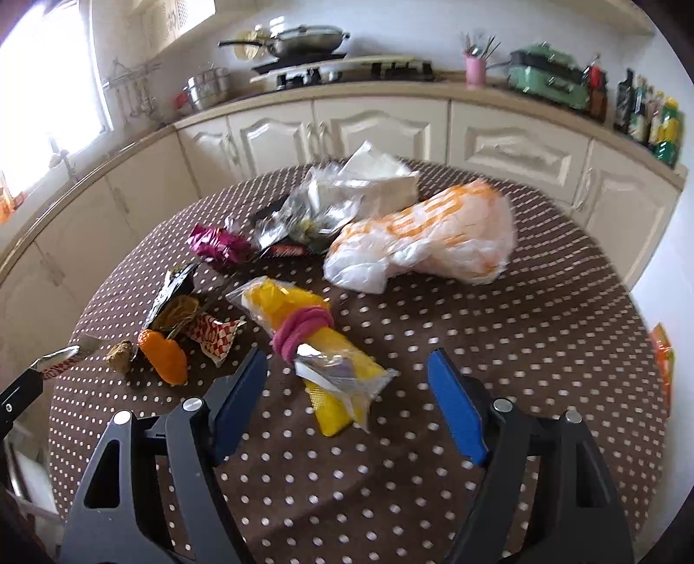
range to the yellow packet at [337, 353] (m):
0.122
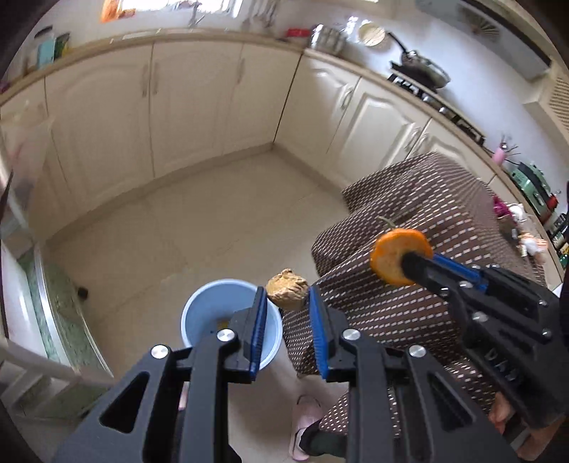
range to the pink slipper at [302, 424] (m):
0.498
